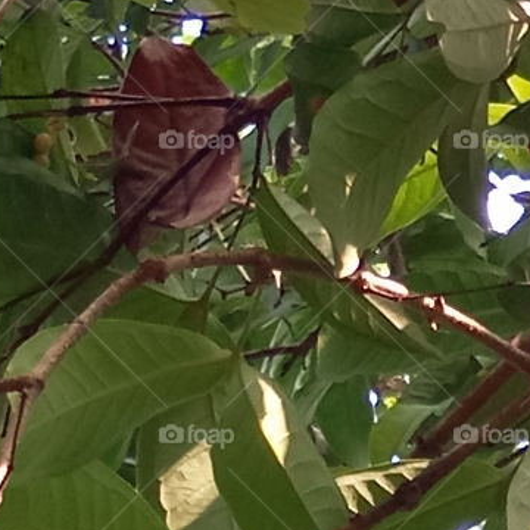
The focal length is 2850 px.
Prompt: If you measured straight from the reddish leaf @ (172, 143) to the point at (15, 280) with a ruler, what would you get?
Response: around 7.7 centimeters

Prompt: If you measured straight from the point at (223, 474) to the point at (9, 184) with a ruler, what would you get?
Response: around 14.3 centimeters

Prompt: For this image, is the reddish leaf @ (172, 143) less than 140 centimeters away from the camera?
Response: yes

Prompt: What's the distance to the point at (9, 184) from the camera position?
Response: around 102.4 centimeters

